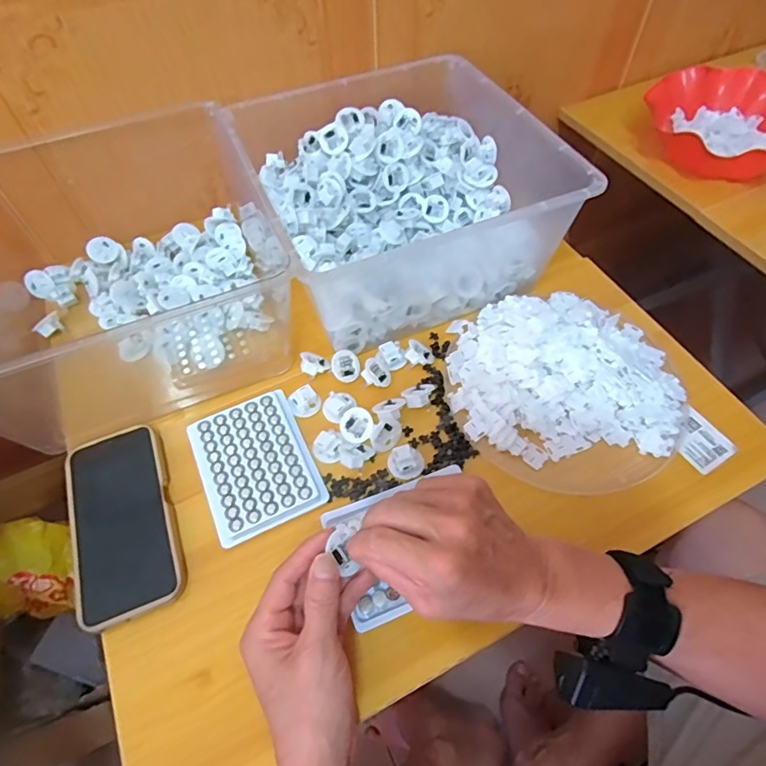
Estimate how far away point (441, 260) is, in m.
0.493
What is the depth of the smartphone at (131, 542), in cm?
42.9
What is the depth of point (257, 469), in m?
0.450
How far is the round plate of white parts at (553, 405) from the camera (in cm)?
48.5
